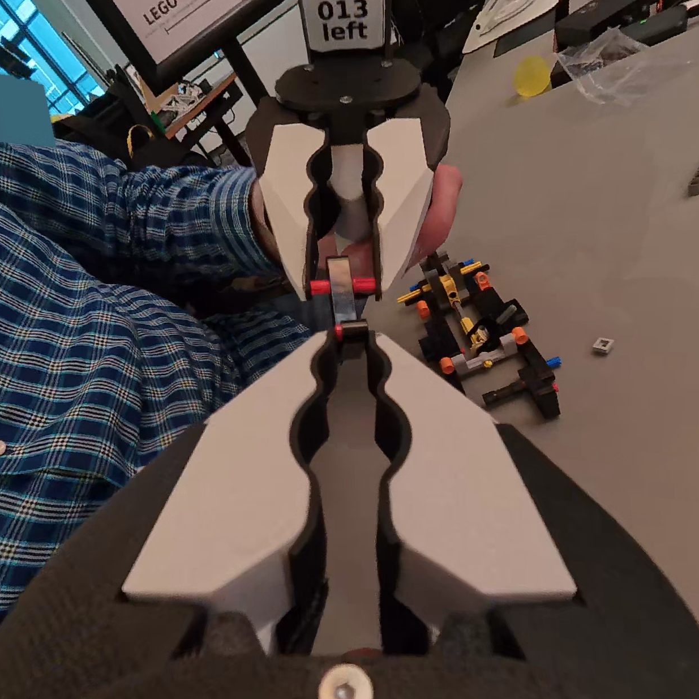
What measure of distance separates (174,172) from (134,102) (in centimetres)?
145.4

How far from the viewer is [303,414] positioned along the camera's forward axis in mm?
96

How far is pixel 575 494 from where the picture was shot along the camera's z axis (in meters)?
0.077

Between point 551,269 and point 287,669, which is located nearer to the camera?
point 287,669

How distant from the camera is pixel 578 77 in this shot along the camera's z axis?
469mm

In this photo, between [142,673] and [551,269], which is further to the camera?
[551,269]

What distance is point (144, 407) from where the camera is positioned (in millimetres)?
298

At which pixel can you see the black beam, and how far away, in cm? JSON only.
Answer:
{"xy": [340, 294], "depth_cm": 15.9}

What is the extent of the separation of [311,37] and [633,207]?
0.248 meters

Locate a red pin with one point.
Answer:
[339, 331]

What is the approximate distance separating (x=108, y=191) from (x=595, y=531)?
45.2 cm

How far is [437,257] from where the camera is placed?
1.260ft

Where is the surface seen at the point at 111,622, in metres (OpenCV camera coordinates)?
(-0.031, 0.036, 0.057)

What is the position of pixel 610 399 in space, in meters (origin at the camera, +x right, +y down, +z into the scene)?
(0.137, 0.028, 0.238)

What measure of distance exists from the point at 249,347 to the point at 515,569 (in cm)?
39.7

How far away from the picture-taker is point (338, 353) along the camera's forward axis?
0.144 metres

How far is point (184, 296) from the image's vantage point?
1.520 ft

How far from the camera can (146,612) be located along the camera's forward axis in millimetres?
58
